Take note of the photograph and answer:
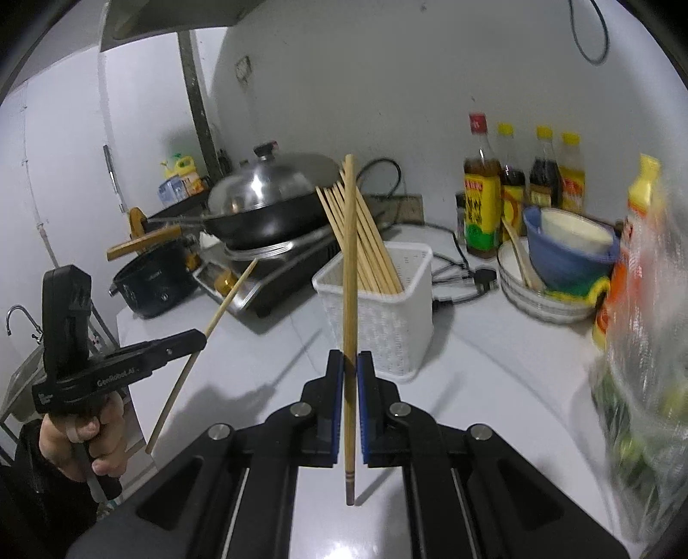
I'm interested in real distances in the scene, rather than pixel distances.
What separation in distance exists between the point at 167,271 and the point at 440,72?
2.437 feet

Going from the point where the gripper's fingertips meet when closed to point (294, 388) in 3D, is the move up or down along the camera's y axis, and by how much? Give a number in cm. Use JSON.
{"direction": "down", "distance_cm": 8.4}

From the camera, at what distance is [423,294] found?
0.25 m

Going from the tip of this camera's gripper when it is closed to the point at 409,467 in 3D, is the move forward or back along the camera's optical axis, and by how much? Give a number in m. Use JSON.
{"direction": "back", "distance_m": 0.077}

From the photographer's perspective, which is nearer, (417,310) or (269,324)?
(417,310)

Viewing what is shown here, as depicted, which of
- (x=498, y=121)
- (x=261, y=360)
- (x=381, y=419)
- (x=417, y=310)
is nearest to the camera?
(x=381, y=419)

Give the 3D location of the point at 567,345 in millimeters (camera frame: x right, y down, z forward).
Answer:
(278, 73, 243)

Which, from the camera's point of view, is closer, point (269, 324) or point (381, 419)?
point (381, 419)

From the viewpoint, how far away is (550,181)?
12.80 inches

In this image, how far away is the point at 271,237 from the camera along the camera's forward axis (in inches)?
17.15

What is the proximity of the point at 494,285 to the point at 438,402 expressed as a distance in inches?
9.00

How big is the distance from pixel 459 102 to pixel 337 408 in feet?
1.90

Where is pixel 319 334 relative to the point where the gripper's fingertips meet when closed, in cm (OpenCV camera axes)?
(-4.2, 3.0, 24.3)

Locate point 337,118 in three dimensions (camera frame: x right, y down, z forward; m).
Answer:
(-0.029, -0.454, 0.605)

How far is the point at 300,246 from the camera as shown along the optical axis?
44.1 centimetres

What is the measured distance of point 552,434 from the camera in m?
0.17

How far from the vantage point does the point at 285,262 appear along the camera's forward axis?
0.40 metres

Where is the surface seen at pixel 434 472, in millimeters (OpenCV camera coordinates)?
(20, 42, 47)

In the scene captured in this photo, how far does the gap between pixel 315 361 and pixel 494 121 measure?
538 millimetres

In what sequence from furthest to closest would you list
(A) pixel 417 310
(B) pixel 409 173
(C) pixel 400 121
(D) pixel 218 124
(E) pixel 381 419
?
(D) pixel 218 124
(B) pixel 409 173
(C) pixel 400 121
(A) pixel 417 310
(E) pixel 381 419

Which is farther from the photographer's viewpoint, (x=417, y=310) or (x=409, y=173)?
(x=409, y=173)

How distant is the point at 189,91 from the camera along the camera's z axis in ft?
2.47

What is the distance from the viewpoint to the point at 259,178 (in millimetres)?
412

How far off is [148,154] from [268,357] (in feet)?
3.84

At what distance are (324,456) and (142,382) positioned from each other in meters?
0.47

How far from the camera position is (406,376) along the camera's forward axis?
0.27 metres

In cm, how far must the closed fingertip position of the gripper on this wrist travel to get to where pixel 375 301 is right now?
10.2
